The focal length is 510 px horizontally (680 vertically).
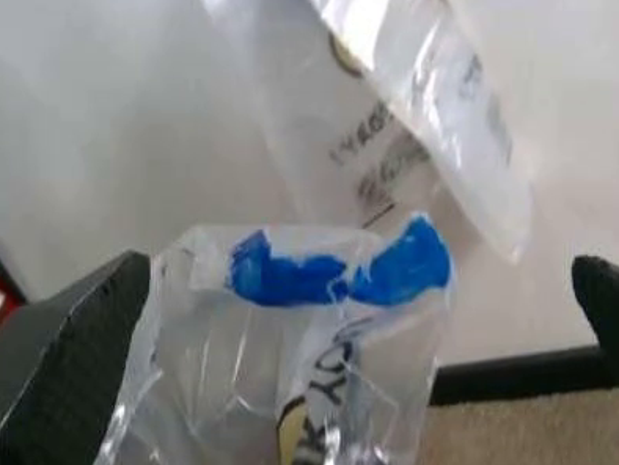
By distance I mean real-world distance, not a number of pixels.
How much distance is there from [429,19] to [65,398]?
36.5 centimetres

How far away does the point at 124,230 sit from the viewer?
0.73 m

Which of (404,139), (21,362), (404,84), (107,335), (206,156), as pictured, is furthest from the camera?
(206,156)

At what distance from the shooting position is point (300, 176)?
46.9 cm

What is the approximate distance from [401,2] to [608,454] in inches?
17.27

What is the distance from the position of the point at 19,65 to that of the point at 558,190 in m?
0.64

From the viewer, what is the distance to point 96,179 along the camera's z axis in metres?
0.70

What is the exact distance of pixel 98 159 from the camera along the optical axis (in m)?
0.68

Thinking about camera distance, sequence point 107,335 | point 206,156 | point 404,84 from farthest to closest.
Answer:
point 206,156 → point 404,84 → point 107,335

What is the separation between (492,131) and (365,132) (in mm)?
112

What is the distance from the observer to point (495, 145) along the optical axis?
43.2 cm

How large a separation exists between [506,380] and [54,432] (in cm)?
63.8

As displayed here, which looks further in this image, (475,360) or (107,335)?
(475,360)

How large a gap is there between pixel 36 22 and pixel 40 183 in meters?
0.20

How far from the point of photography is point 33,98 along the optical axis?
2.184 feet

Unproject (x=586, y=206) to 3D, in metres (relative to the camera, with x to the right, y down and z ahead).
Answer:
(0.266, -0.018, 0.490)

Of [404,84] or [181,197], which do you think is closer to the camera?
[404,84]

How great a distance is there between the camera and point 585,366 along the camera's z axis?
0.59m

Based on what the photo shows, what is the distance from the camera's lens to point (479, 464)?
615 millimetres

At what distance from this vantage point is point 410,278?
0.27 m

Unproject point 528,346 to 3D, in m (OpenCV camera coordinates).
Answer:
(0.258, 0.101, 0.598)

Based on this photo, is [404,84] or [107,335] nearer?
[107,335]

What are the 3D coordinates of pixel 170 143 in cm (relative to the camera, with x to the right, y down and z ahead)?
(-17.2, -8.1, 62.8)
